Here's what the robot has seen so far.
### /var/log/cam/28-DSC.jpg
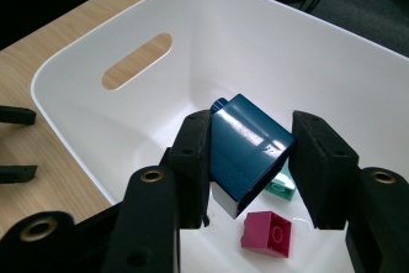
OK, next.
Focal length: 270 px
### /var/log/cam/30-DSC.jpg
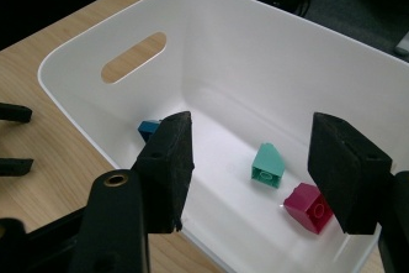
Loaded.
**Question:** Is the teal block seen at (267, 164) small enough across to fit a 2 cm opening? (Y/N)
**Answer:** N

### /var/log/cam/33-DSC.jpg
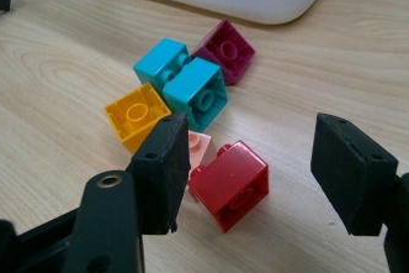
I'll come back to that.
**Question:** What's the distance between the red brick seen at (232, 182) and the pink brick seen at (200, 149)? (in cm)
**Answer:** Straight line: 3.1 cm.

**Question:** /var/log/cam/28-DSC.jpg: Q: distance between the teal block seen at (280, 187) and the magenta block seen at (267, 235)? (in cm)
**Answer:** Estimated: 5.1 cm.

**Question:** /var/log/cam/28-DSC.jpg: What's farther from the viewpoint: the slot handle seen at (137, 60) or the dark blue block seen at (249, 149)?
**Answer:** The slot handle.

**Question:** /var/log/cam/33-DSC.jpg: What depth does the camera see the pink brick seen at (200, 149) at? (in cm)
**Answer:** 13.9 cm.

